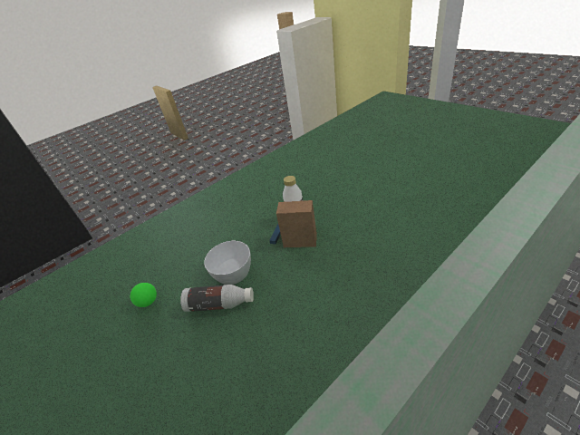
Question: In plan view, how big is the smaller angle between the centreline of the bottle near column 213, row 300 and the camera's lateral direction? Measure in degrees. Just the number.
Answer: 1

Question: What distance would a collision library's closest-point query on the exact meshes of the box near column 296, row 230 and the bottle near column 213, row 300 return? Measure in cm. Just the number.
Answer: 16.2

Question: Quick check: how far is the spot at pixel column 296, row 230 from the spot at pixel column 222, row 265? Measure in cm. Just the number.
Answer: 21.2

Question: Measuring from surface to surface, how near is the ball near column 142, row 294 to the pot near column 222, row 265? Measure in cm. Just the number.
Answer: 12.8

